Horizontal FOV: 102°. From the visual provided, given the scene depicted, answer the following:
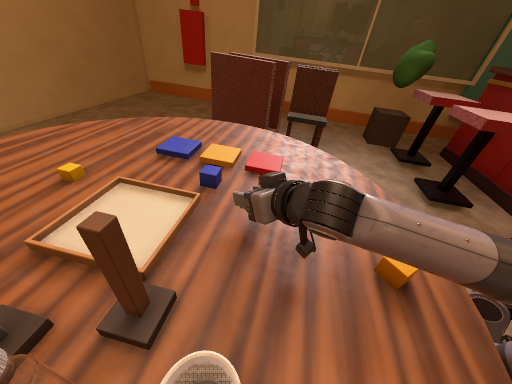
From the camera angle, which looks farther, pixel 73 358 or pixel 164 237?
pixel 164 237

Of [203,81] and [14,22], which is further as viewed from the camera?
[203,81]

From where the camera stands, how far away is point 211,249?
38.7 cm

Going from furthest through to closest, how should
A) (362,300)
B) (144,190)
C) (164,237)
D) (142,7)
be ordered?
1. (142,7)
2. (144,190)
3. (164,237)
4. (362,300)

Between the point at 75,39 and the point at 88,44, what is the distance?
0.191 m

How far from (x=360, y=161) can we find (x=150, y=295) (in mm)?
2778

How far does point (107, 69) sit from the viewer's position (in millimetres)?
3353

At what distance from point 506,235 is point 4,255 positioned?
2852 mm

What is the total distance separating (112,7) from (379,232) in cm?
477.4

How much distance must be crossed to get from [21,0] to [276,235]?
3.750 metres

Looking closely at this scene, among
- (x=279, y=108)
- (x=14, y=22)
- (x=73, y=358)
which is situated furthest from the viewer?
(x=14, y=22)

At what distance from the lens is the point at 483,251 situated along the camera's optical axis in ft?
0.663

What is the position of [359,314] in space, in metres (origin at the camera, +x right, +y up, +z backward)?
(0.157, -0.186, -0.319)

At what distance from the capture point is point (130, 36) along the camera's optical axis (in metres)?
3.655

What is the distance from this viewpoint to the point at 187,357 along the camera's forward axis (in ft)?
0.627

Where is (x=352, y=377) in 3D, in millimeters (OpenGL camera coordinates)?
(118, -227, -256)

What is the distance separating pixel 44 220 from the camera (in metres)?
0.401

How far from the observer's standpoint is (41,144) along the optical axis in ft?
2.062

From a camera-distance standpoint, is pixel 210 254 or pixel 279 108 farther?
pixel 279 108

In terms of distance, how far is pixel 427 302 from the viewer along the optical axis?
0.345 m

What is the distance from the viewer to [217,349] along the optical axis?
265 mm

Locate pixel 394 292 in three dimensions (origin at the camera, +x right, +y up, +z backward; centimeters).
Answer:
(23.4, -17.0, -35.4)

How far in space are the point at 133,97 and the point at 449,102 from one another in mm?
4603
